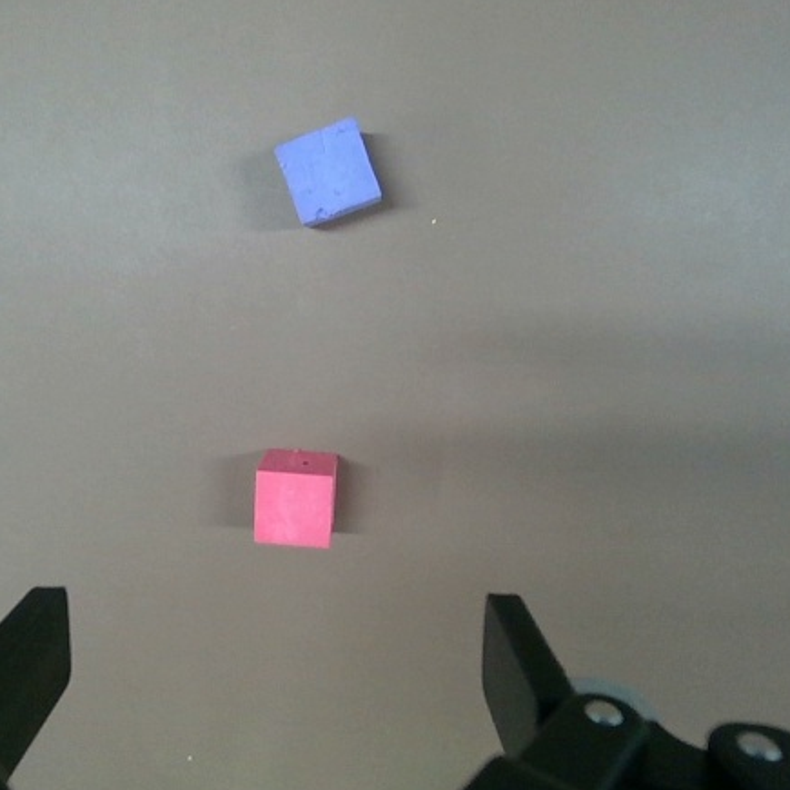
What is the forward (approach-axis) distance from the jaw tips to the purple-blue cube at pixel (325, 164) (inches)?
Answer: 14
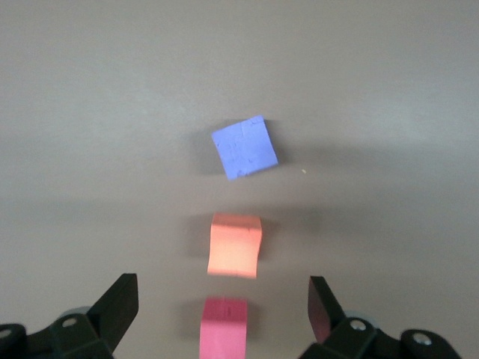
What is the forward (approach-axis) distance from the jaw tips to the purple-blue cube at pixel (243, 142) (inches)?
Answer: 7
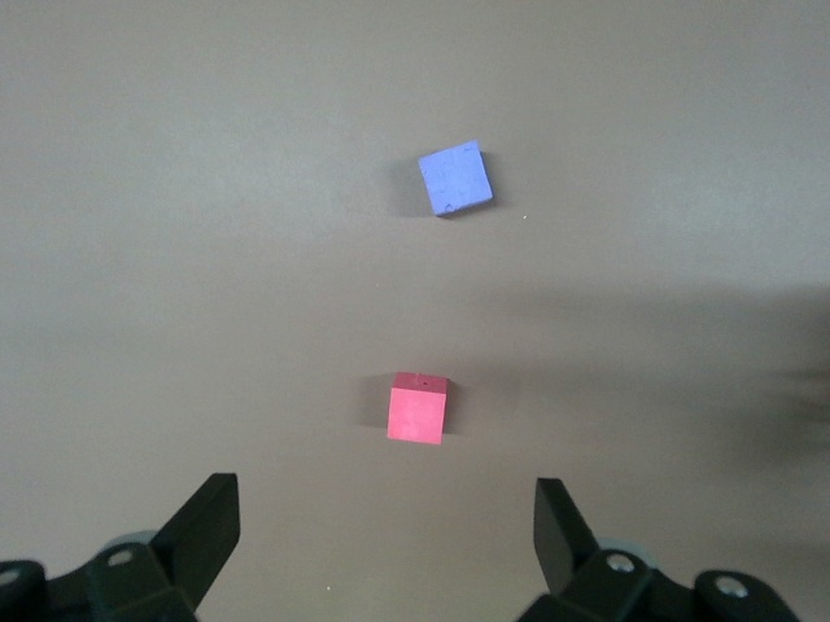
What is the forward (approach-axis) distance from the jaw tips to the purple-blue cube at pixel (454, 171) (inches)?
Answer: 14
